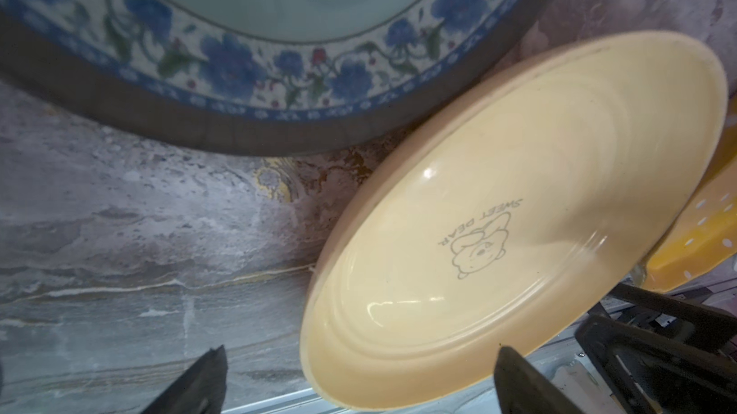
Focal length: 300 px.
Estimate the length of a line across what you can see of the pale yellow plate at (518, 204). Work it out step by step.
True size ≈ 17.1 cm
Edges: (305, 374), (713, 54)
Size in the image = √((713 - 305)² + (374 - 54)²) = 519 px
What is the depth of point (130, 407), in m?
0.14
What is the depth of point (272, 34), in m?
0.07
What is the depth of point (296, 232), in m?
0.12
